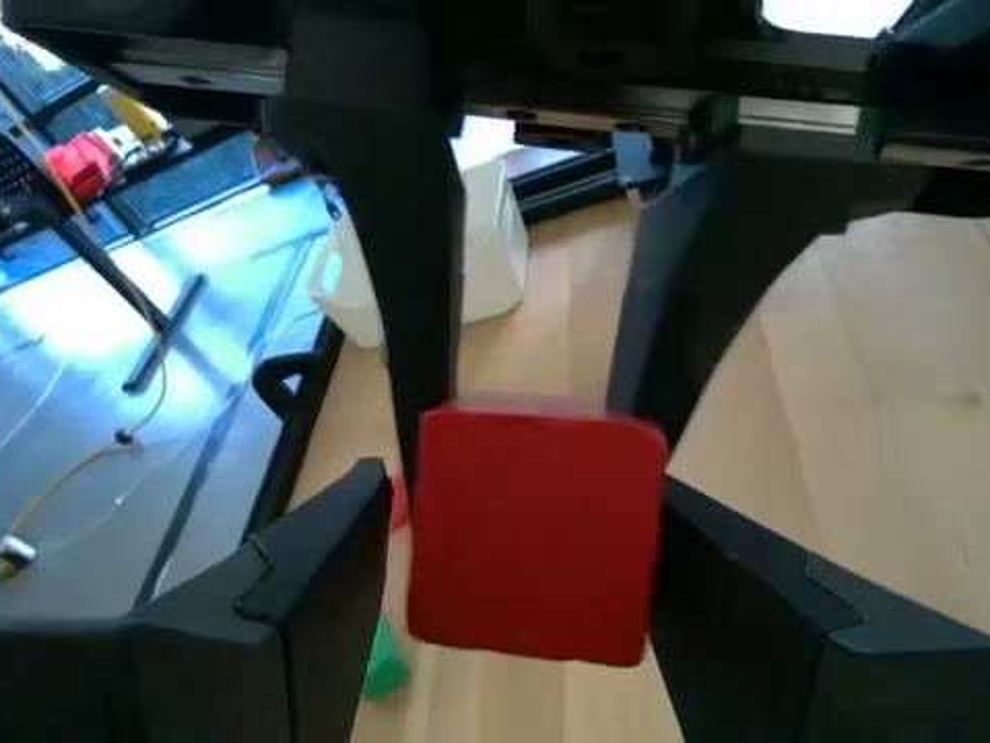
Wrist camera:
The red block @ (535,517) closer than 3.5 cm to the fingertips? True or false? True
